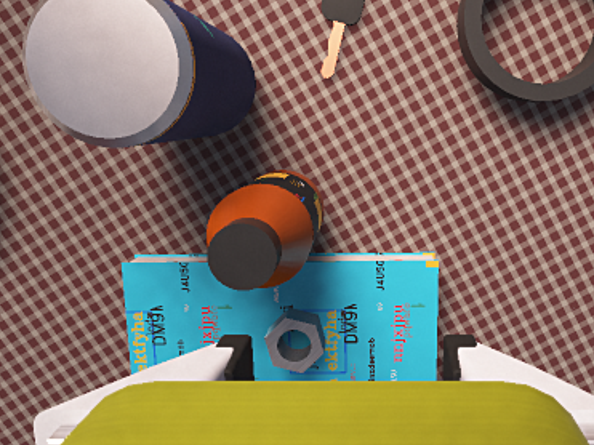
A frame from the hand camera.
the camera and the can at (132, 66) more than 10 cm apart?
yes

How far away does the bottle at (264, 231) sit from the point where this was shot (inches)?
8.8 in

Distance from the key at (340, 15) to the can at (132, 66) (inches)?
5.7 in

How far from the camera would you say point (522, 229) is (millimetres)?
314 mm

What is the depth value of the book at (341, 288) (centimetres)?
31.9 cm

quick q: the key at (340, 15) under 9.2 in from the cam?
no

